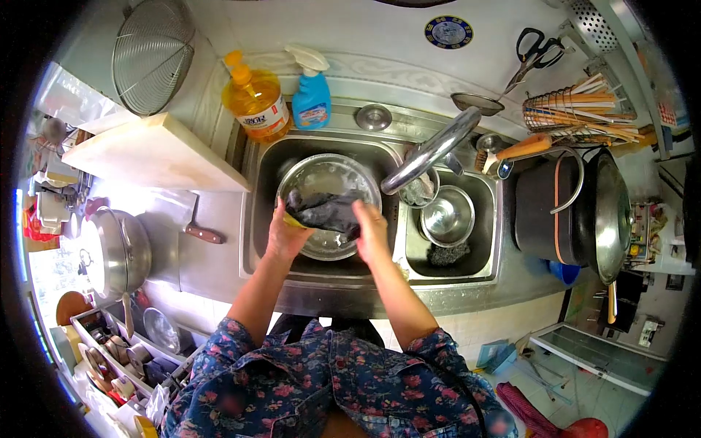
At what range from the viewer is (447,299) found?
57.0 cm

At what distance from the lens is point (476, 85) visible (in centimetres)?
37.5

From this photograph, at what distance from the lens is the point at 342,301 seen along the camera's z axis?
1.828ft

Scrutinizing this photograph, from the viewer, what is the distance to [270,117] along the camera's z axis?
412mm

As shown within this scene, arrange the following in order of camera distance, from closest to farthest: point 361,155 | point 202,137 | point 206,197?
point 202,137
point 206,197
point 361,155

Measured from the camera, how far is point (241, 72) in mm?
293

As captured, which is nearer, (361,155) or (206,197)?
(206,197)

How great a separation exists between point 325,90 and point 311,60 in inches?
3.92

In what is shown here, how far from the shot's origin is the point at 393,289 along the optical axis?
0.395m

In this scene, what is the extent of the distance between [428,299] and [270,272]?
418mm

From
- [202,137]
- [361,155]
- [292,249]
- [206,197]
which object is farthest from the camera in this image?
[361,155]

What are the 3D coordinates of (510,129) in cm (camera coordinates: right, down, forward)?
(44.7, -24.4, 52.0)

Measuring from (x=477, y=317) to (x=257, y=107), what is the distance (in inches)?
71.49

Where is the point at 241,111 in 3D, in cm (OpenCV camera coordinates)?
(-26.3, -22.4, 41.1)

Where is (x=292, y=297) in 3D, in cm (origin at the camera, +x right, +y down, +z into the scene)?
(-17.8, 22.8, 54.8)

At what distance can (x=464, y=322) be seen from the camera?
142.2 centimetres

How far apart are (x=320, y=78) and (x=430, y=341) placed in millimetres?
510

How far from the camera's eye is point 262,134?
0.456m

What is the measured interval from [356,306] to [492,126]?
63.8cm

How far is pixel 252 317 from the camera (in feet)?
1.037

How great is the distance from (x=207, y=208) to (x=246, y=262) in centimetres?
17.9

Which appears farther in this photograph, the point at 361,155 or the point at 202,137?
the point at 361,155

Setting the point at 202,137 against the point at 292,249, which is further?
the point at 292,249
